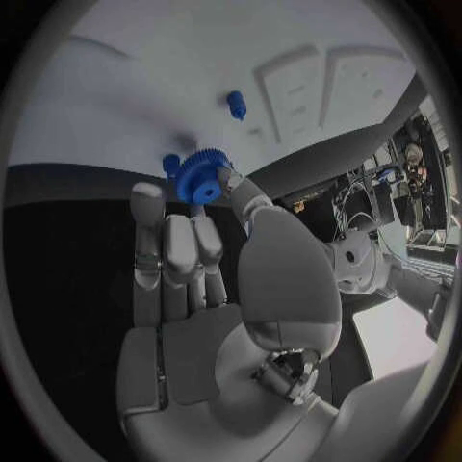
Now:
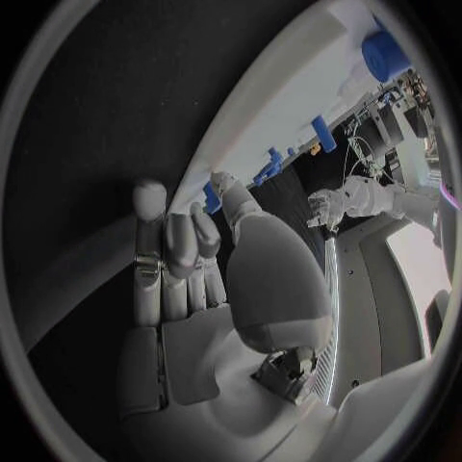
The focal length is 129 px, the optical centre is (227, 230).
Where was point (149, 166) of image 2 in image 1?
moved
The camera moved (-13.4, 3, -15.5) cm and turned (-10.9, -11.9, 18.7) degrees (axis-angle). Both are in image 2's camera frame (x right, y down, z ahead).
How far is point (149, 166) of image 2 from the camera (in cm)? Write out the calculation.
Match in image 1: it moved, so can't triangulate
Estimated depth ≈ 6.6 cm
